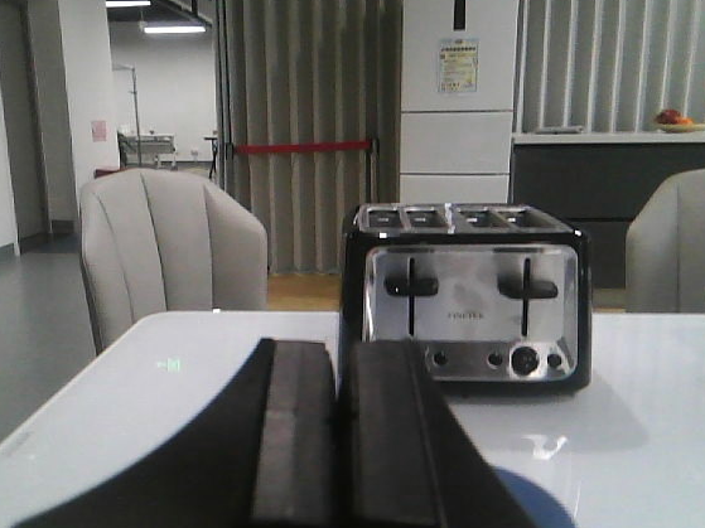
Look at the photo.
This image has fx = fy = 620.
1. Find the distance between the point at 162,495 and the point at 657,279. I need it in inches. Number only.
67.8
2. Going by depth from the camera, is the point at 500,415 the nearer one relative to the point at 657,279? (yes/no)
Yes.
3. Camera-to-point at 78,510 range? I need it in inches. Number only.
2.5
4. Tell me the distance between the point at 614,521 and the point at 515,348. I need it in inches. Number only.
8.1
